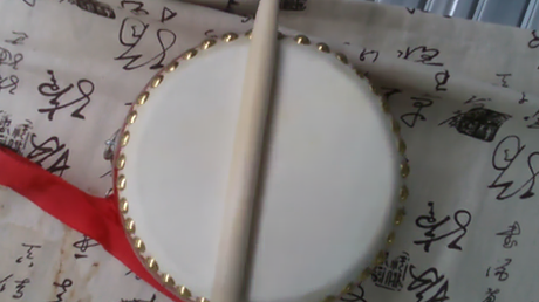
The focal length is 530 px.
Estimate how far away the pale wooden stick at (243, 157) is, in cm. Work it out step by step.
Real span: about 1.5 cm
Edges: (232, 156), (260, 160)
Span in pixels = sqrt((260 - 232)^2 + (160 - 156)^2) = 28 px
Depth = focal length * real span / span in pixels = 530 * 1.5 / 28 = 28.4 cm
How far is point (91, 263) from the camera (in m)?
0.396
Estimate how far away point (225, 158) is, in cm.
28.5
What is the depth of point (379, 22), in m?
0.403
